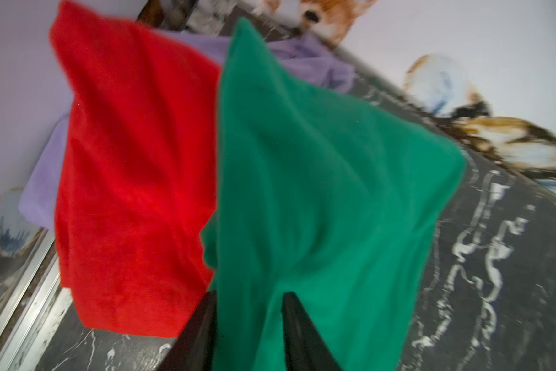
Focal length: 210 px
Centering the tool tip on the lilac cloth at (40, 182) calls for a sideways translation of 17.2cm to the left.
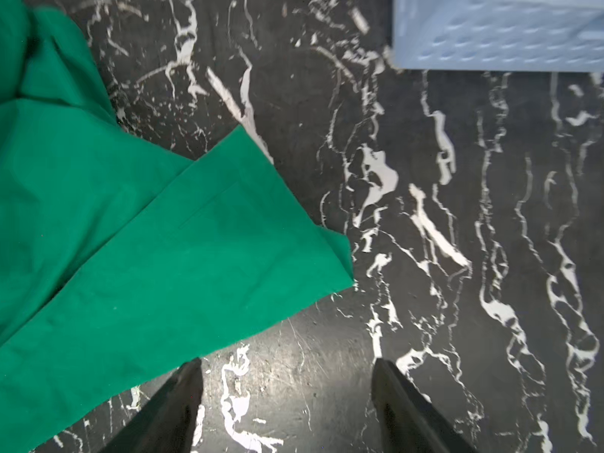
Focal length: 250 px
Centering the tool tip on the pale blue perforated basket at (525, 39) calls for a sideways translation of 14.0cm to the right.
